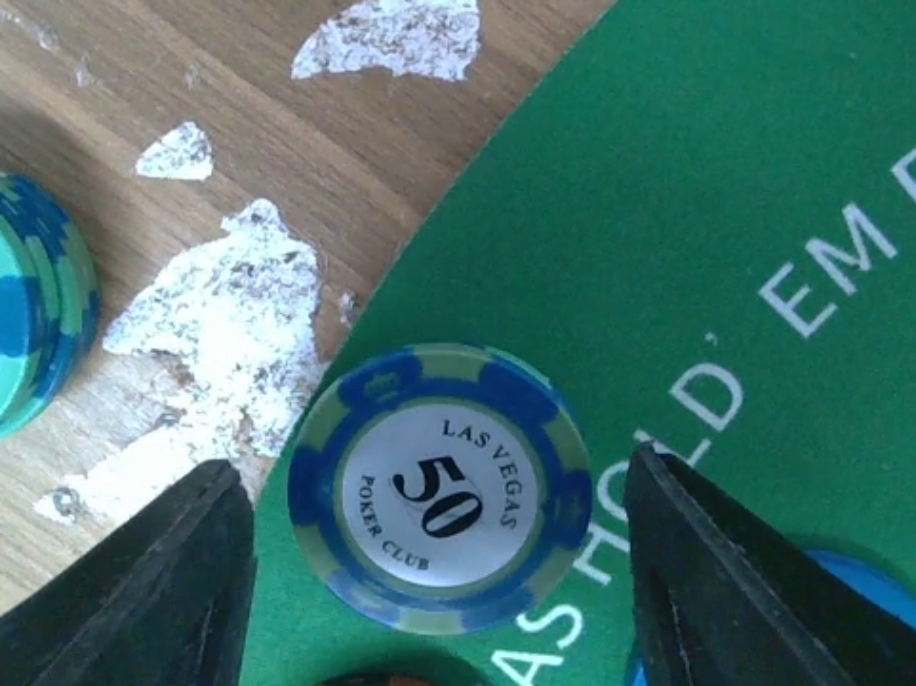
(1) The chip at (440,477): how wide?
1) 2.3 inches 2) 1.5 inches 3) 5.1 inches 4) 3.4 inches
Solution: 2)
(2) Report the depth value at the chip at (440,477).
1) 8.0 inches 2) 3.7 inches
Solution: 2)
